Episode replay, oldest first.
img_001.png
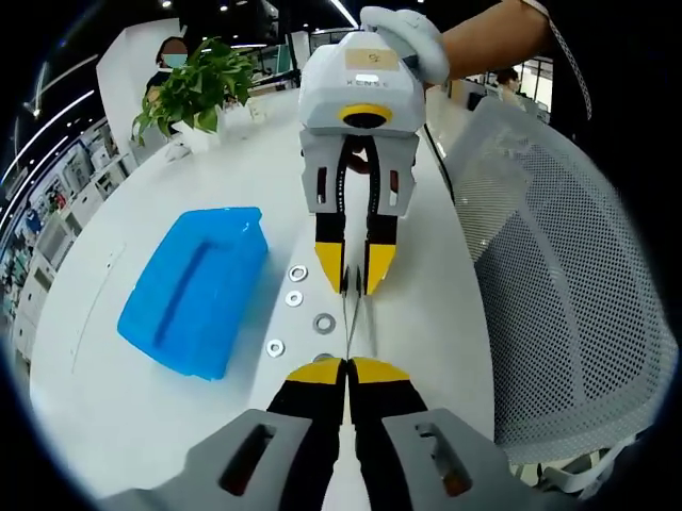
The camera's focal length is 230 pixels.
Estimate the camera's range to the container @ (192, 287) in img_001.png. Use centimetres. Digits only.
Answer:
21.0
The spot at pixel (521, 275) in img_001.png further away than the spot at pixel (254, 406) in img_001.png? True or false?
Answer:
true
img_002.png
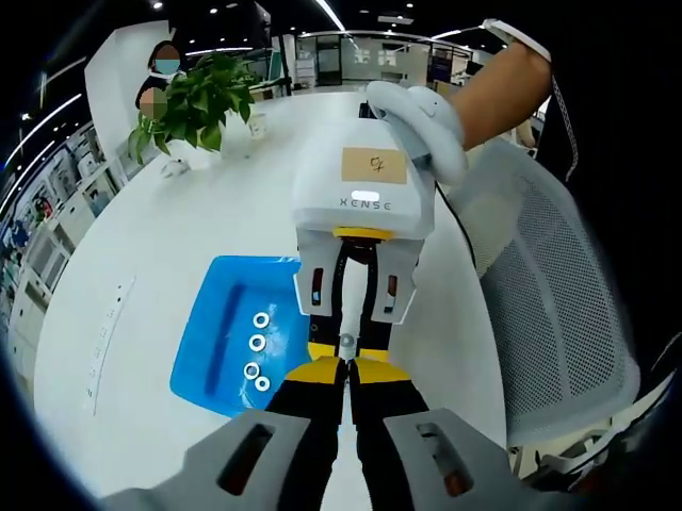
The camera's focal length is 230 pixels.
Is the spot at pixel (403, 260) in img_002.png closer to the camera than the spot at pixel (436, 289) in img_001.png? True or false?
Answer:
true
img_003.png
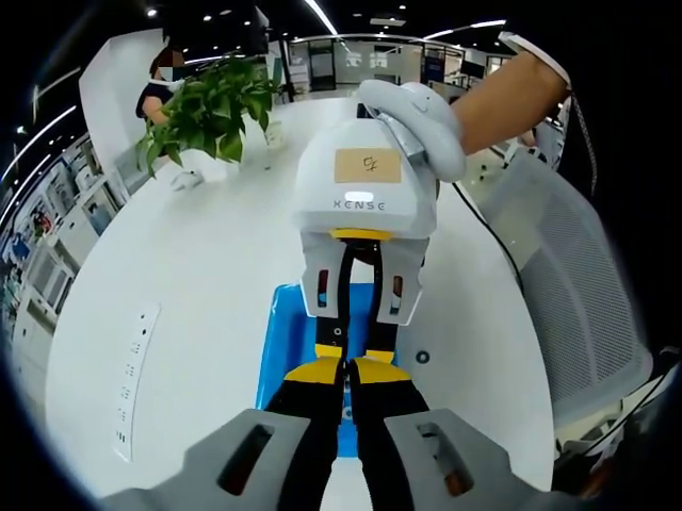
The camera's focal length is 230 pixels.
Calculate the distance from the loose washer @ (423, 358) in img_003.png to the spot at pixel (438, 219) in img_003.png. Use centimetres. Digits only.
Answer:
24.8
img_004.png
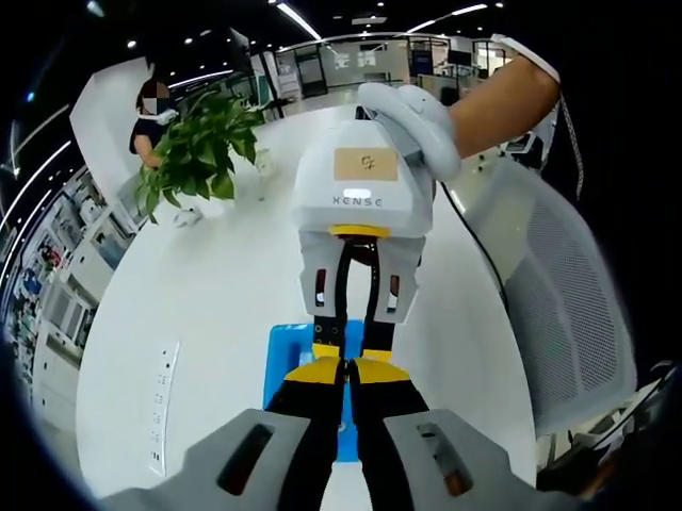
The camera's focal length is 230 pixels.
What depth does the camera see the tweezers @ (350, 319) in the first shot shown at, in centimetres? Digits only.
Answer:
18.5
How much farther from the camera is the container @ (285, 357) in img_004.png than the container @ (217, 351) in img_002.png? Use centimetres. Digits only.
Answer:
6.7
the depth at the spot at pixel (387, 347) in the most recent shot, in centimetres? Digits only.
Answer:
15.1
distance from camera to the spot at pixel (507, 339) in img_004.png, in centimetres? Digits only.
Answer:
24.7
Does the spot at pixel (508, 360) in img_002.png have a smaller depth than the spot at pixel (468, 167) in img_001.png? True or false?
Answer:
true
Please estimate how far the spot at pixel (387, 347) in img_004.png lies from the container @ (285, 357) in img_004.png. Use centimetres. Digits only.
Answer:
18.2
